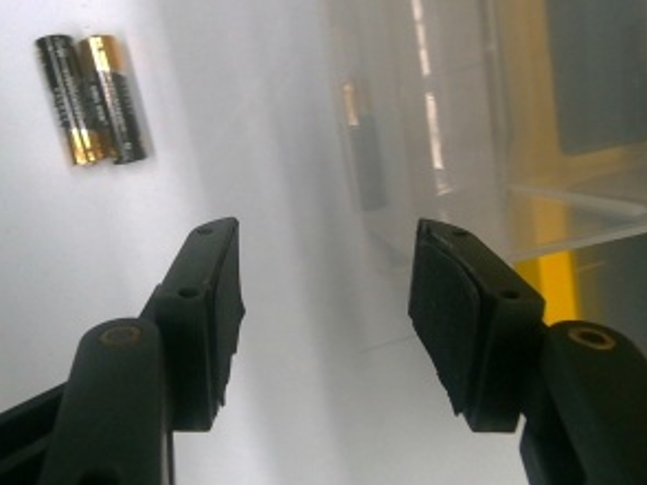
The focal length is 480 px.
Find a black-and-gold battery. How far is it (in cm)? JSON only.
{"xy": [106, 91], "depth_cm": 18.4}
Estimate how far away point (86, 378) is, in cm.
6.2
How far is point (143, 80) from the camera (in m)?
0.197
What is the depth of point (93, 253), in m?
0.210
